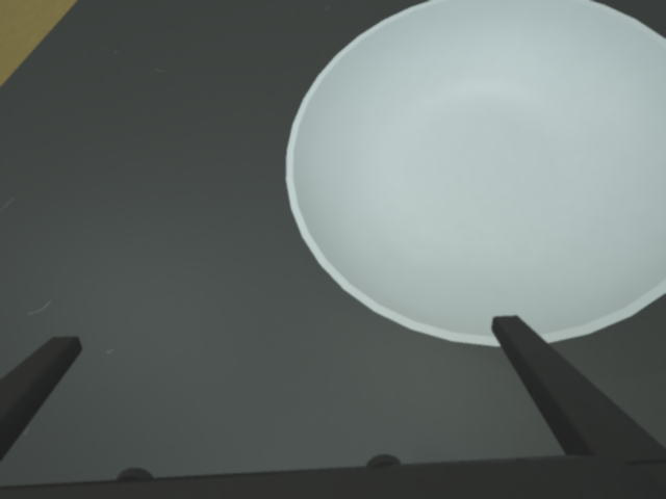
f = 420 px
Seen from the camera, which is farther off, pixel 368,126 or pixel 125,112? Answer in a sentence. -> From the camera's viewpoint, the farther of pixel 368,126 and pixel 125,112 is pixel 125,112.
Please report the distance between the lens and pixel 98,192. Answer in a sentence. -> The distance from the camera to pixel 98,192 is 253 mm.
how far away is the bowl @ 489,167 from the camera in this shot
Answer in a sentence. -> The distance between the lens and the bowl @ 489,167 is 201 mm.
the depth at pixel 407,350? Answer in a sentence. -> The camera's distance to pixel 407,350 comes out to 182 mm.
